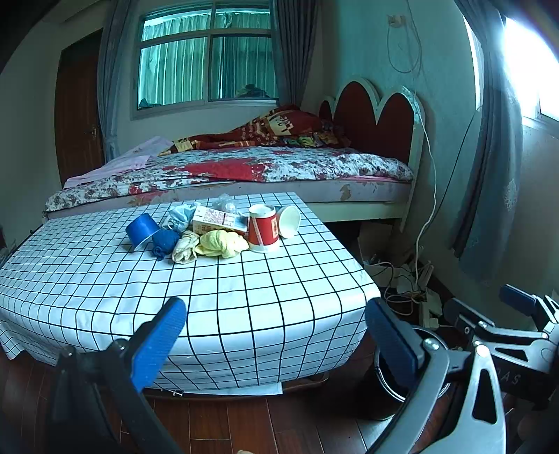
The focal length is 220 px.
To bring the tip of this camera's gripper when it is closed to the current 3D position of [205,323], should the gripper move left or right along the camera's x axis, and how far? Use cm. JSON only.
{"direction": "left", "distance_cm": 9.4}

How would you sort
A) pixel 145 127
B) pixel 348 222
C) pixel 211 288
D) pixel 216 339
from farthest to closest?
pixel 145 127 > pixel 348 222 > pixel 211 288 > pixel 216 339

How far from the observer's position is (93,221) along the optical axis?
1.825ft

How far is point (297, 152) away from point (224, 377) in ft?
3.828

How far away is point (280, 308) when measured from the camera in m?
0.298

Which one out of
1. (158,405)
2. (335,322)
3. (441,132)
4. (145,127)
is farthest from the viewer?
(145,127)

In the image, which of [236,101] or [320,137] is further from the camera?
[236,101]

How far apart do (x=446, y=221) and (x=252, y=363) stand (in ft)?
3.386

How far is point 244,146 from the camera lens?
1456 millimetres

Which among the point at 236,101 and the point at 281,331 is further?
the point at 236,101

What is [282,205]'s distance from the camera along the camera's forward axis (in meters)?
0.640

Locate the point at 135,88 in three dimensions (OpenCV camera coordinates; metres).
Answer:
(-1.450, -1.571, 1.484)

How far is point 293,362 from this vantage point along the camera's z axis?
358mm

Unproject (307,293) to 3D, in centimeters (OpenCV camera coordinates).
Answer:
(5.4, 8.6, 32.2)

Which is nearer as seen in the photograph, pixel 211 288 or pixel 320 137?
pixel 211 288

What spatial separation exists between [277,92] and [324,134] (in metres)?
0.860

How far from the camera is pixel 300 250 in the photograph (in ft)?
1.402

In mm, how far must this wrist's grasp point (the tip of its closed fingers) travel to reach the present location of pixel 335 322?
224

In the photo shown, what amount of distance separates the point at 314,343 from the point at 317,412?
1.198 ft

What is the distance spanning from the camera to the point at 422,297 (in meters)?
0.794

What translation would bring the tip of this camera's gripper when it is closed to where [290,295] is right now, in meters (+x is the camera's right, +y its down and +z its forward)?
(0.027, 0.054, 0.187)

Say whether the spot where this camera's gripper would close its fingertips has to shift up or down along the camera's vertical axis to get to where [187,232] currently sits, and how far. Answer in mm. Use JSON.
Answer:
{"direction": "up", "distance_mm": 47}

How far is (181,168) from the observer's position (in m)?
0.769

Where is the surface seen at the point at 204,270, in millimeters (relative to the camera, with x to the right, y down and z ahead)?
(-126, 60, 375)

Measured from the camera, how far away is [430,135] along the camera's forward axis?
784 mm

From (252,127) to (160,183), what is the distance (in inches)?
49.83

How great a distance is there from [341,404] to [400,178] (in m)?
1.006
